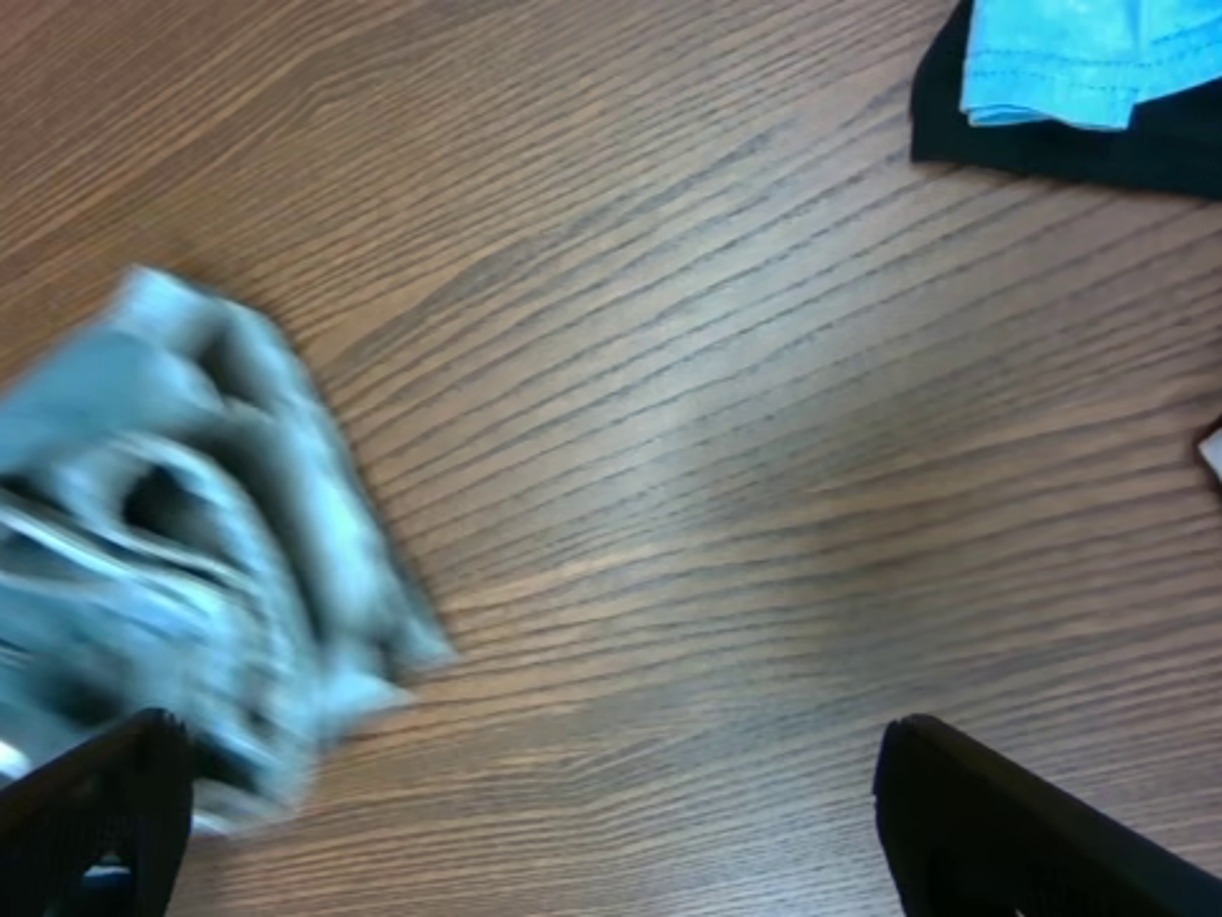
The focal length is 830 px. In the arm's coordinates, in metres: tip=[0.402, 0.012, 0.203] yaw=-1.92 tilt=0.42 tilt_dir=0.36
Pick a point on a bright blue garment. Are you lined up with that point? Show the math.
Bright blue garment: at (1101, 54)
Where the gripper would land: (702, 490)
Offset right in the picture ≈ 0.108 m
Offset up in the picture ≈ 0.130 m
Picture right, in the arm's axes = (cos(yaw), sin(yaw)) = (cos(-1.92), sin(-1.92)) = (-0.342, -0.940)
Picture up, in the arm's axes = (-sin(yaw), cos(yaw)) = (0.940, -0.342)
Move = offset right * picture right + offset up * picture up = 0.108 * (-0.342, -0.940) + 0.130 * (0.940, -0.342) = (0.085, -0.146) m
Target = tip + move = (0.402, 0.012) + (0.085, -0.146) = (0.487, -0.134) m
Length of the move = sqrt(0.085^2 + (-0.146)^2) = 0.169 m
Lined up (within 0.02 m)? 0.169 >= 0.02, so no
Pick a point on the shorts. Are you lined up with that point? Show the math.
Shorts: at (136, 561)
Where the gripper would land: (702, 490)
Offset right in the picture ≈ -0.215 m
Offset up in the picture ≈ -0.033 m
Picture right, in the arm's axes = (cos(yaw), sin(yaw)) = (cos(-1.92), sin(-1.92)) = (-0.342, -0.940)
Picture up, in the arm's axes = (-sin(yaw), cos(yaw)) = (0.940, -0.342)
Move = offset right * picture right + offset up * picture up = -0.215 * (-0.342, -0.940) + (-0.033) * (0.940, -0.342) = (0.043, 0.213) m
Target = tip + move = (0.402, 0.012) + (0.043, 0.213) = (0.445, 0.225) m
Length of the move = sqrt(0.043^2 + 0.213^2) = 0.217 m
Lined up (within 0.02 m)? 0.217 >= 0.02, so no
